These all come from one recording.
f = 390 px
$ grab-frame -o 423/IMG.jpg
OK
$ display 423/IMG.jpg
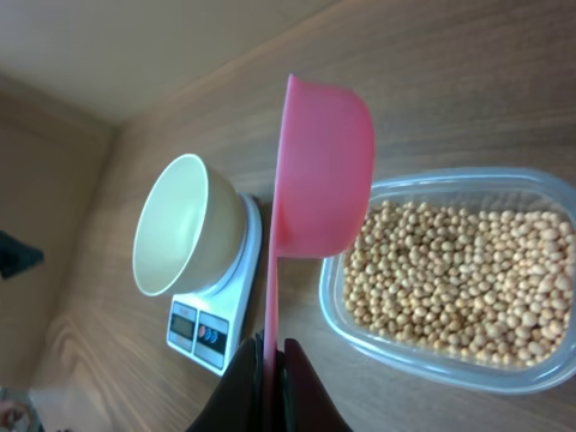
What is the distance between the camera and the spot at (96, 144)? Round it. 113 cm
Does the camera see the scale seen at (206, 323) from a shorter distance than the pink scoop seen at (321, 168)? Nope
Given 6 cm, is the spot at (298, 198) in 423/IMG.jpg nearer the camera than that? Nope
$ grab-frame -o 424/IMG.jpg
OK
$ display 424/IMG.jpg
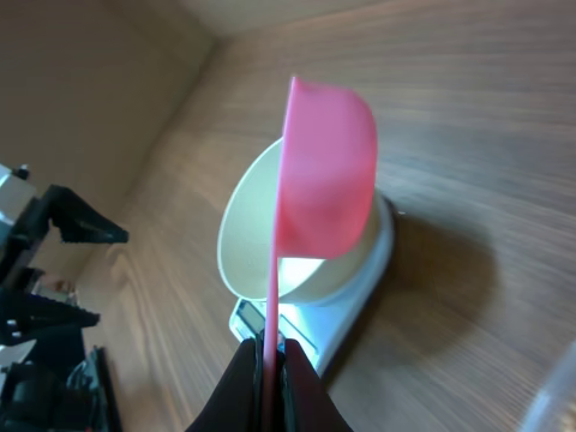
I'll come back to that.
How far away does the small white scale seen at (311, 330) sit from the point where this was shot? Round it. 37 cm
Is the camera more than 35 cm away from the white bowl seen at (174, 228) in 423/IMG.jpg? Yep
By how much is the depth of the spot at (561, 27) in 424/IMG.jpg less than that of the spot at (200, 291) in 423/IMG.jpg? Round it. 9 cm
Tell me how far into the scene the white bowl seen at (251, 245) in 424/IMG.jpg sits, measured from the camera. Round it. 41 cm
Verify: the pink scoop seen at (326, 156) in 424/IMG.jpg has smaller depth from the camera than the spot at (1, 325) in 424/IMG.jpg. Yep
